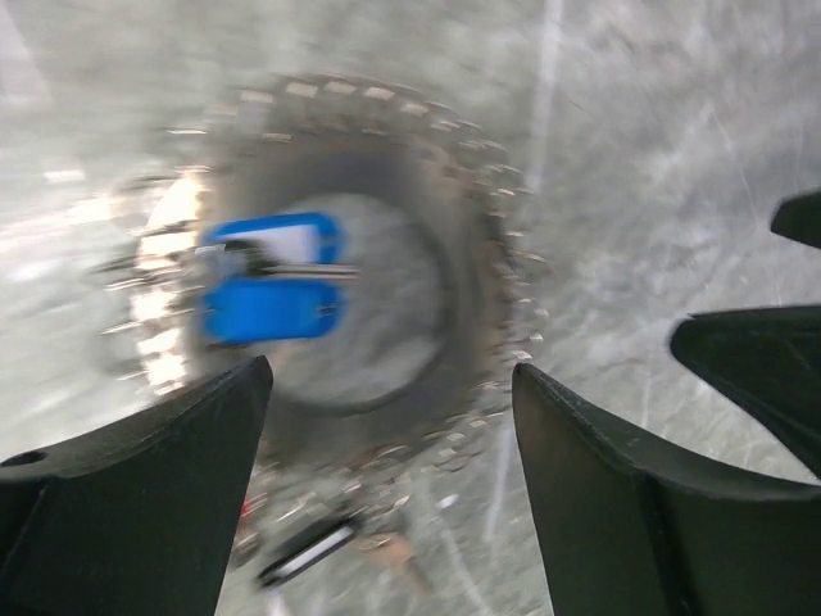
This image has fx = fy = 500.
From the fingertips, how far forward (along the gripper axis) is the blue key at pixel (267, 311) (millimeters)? 32
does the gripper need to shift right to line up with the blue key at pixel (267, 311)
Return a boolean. False
